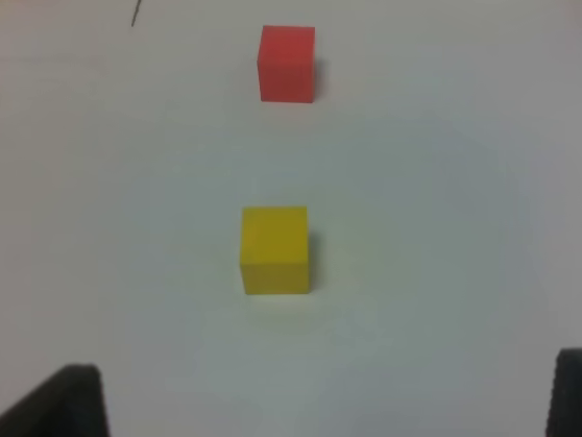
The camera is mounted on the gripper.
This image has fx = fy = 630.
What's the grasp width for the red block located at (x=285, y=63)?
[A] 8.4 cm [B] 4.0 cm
B
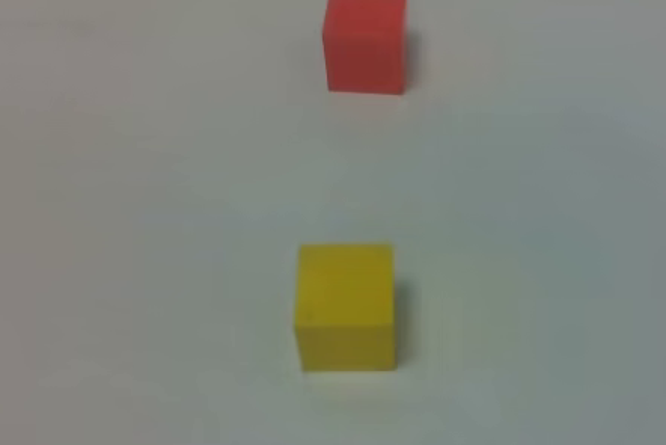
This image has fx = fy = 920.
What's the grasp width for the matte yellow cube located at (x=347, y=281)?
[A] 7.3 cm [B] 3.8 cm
B
